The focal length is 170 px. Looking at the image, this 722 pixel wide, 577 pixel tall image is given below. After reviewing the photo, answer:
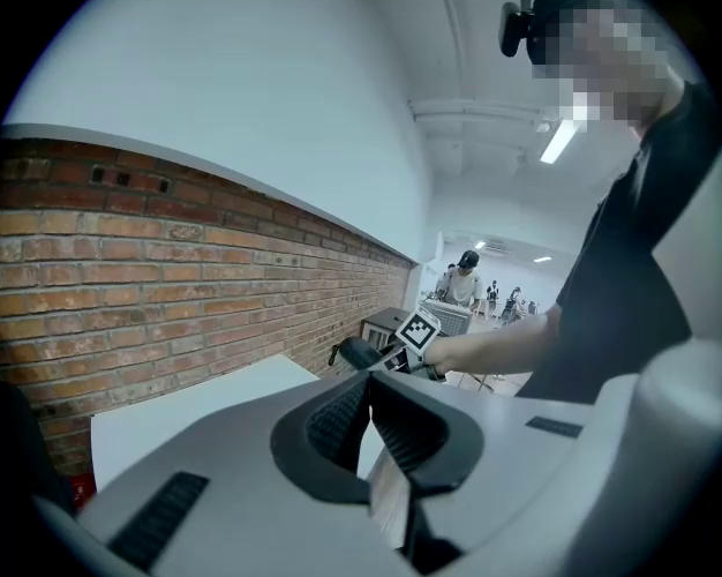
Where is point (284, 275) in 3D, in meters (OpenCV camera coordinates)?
(-0.341, -0.059, 0.738)

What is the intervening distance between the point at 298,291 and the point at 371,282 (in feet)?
2.88

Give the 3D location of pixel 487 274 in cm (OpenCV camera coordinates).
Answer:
(438.2, -50.1, 526.3)

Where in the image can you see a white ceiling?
(489,61)

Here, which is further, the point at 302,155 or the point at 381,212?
the point at 381,212

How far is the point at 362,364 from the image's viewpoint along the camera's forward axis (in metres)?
0.37

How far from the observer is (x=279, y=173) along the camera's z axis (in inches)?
17.67

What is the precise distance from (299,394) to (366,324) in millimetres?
1541

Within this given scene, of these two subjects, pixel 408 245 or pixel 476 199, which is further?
pixel 476 199

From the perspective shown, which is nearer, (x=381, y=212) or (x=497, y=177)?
(x=381, y=212)

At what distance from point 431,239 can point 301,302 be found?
101.60 inches

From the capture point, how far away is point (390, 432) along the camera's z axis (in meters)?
0.08

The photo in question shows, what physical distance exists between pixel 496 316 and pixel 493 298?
2.281 ft

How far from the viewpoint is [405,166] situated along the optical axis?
4.372ft

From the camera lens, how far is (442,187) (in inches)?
102.67

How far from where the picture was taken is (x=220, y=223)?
453mm

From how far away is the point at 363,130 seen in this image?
724 mm

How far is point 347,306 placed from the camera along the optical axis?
1.30 m
